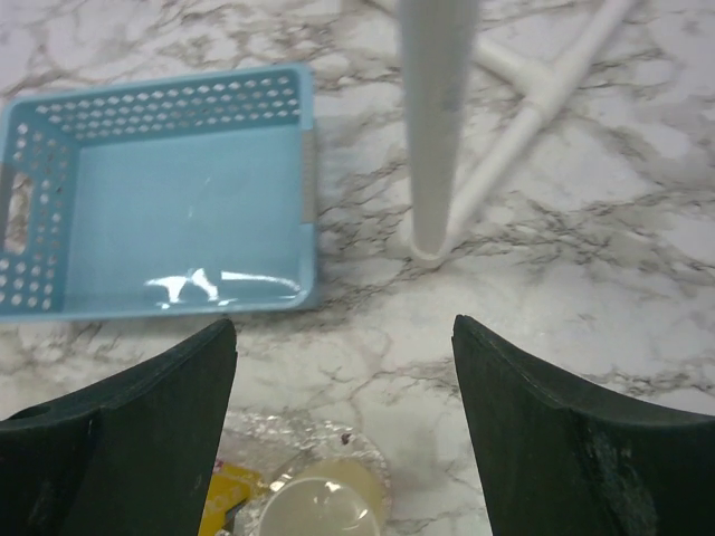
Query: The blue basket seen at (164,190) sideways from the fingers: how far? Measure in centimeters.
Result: Roughly 19.8 centimeters left for the blue basket seen at (164,190).
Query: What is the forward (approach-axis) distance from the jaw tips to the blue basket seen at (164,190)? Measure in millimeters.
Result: About 279 millimeters, forward only.
